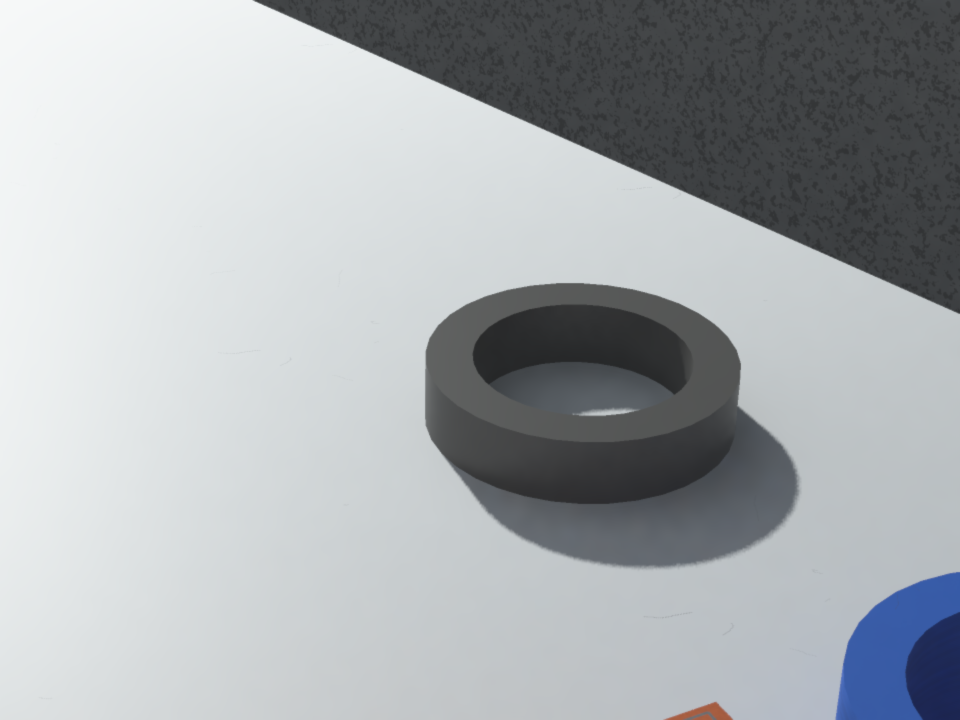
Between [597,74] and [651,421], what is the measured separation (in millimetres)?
618

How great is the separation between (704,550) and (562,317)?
4.93 inches

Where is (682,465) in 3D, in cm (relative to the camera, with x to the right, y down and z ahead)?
(6.7, 3.5, 69.7)

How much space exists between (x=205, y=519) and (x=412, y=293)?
167mm

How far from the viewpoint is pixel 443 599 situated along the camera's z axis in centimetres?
64.6

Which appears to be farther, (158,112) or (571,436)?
(158,112)

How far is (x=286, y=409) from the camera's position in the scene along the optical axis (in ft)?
2.424

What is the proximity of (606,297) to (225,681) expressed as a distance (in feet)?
0.745

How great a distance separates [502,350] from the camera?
2.481 ft

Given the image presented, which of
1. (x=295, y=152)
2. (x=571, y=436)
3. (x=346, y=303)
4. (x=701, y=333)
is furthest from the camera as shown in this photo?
(x=295, y=152)

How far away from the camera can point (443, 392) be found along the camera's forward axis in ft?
2.312

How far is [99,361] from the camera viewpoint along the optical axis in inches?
30.10

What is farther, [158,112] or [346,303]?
[158,112]

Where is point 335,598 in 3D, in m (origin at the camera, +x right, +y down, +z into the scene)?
(-0.044, 0.073, 0.645)

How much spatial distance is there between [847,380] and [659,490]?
0.350ft

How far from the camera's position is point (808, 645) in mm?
630

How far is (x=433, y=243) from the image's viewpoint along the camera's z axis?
33.51 inches

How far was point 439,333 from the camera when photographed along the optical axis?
739 mm

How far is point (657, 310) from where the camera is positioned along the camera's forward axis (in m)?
0.757

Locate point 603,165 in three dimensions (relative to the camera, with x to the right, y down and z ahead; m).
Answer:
(0.054, -0.084, 0.919)

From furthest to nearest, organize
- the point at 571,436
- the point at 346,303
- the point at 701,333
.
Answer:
the point at 346,303, the point at 701,333, the point at 571,436

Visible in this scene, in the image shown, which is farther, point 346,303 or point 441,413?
point 346,303

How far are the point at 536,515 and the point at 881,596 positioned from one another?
0.371 feet
